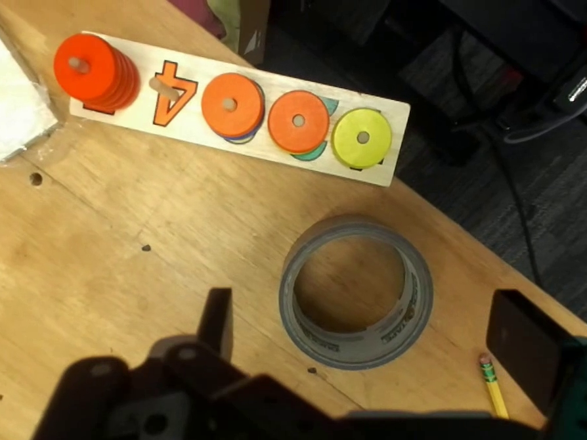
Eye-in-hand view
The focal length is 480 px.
(1) A horizontal line sweeps down the photo from the top edge. Which of the grey tape roll or the wooden counting toy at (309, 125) does it touch first?
1: the wooden counting toy
2: the grey tape roll
Solution: 1
(2) To centre the peg board at (198, 69) in a zoomed-in view, which direction should the view window pan, left or right?
1: left
2: right
Solution: 1
